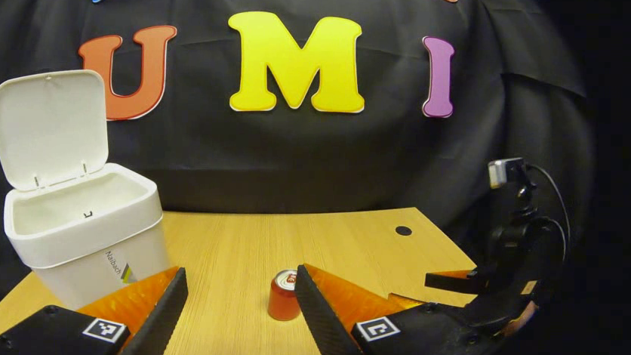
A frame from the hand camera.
1. Quick one: the surface at [212, 139] nearer the lens than the surface at [399, 199]? True or false?
True
2. what depth is the surface at [421, 152] at
73.3 centimetres
3. What's the distance to the surface at [237, 156] from the camera position?
58.7 centimetres
4. At what distance from the camera does the surface at [417, 75] appear?
62.6 centimetres
5. Now find how far the surface at [421, 152] is from the surface at [112, 32].
101.8 centimetres
